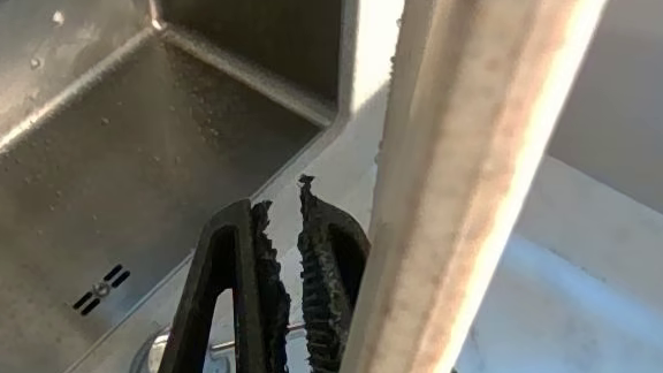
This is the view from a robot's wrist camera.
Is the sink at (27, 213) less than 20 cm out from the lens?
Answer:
no
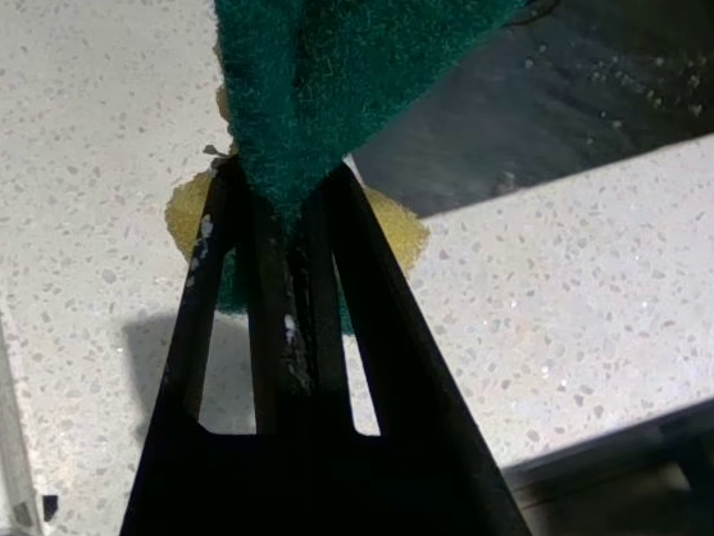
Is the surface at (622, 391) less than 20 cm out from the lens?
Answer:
no
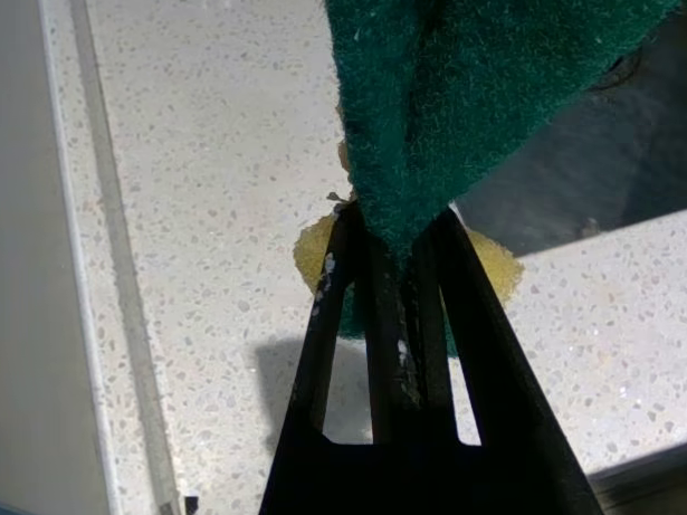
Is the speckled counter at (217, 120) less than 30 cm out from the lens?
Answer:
no
